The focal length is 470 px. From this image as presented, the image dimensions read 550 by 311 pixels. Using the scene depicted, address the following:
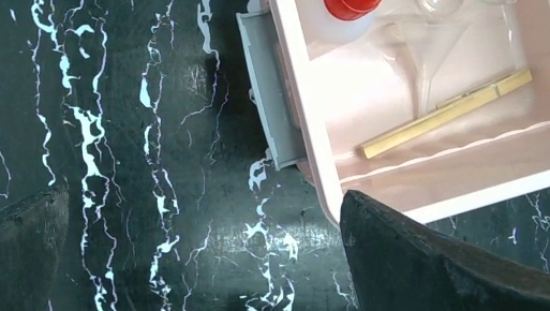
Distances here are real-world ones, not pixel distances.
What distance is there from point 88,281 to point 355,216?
33.7cm

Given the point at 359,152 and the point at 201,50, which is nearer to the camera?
the point at 201,50

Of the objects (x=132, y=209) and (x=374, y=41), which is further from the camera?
(x=374, y=41)

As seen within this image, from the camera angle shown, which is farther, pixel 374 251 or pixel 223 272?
pixel 223 272

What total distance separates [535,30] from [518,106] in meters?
0.07

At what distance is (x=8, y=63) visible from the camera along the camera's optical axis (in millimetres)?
373

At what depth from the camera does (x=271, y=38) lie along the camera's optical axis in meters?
0.31

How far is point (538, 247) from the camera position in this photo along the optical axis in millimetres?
503

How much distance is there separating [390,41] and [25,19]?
33.4 centimetres

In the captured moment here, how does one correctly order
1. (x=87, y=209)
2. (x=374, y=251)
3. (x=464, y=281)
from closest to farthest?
(x=464, y=281) → (x=374, y=251) → (x=87, y=209)

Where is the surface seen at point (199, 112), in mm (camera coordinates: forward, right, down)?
(416, -69, -39)

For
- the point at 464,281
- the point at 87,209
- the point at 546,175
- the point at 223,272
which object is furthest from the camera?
the point at 223,272

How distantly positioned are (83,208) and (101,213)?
0.02 meters

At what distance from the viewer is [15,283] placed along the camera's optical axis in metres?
0.10

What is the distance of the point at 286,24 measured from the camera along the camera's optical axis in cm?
28.1

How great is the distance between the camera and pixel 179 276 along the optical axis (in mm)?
421

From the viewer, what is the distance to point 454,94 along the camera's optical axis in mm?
471

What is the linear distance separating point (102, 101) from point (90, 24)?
0.07 metres

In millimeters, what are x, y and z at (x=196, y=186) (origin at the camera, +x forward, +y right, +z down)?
(419, -72, 28)

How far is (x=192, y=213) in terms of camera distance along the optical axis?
16.54 inches

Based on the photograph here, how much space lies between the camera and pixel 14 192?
382 millimetres

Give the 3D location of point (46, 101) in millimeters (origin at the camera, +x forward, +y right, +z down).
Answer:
(383, -201, -47)

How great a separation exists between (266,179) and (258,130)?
0.05 metres
